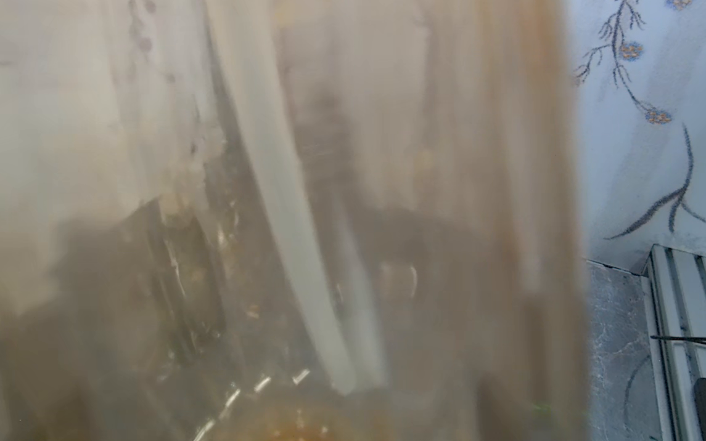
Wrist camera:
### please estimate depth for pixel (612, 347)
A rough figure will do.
approximately 52cm

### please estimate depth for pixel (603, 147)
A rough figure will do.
approximately 60cm

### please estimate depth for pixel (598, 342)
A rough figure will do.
approximately 52cm

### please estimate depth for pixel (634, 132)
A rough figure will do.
approximately 58cm

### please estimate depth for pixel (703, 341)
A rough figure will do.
approximately 53cm

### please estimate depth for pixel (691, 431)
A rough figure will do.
approximately 45cm

